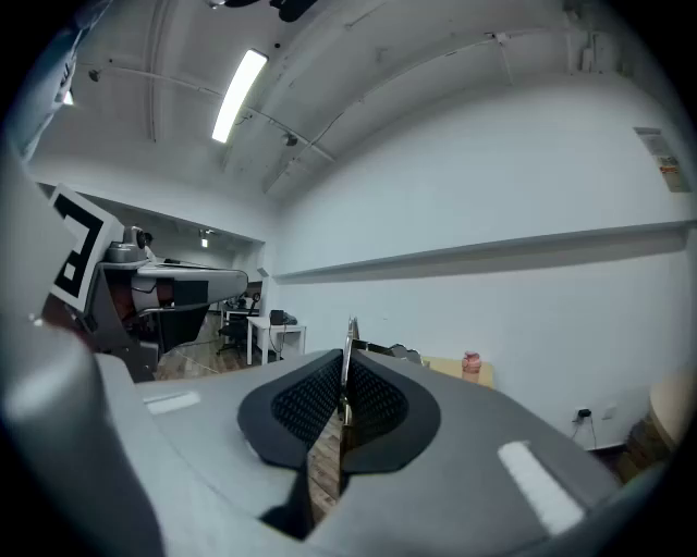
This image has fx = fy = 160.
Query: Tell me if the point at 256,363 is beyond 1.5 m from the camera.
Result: yes
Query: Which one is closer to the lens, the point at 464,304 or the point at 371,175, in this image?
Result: the point at 464,304
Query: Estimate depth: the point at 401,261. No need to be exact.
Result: 1.4 m
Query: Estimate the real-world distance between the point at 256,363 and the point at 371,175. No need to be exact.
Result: 3.1 m
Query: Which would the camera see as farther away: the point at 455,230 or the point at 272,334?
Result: the point at 272,334
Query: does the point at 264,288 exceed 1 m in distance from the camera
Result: yes
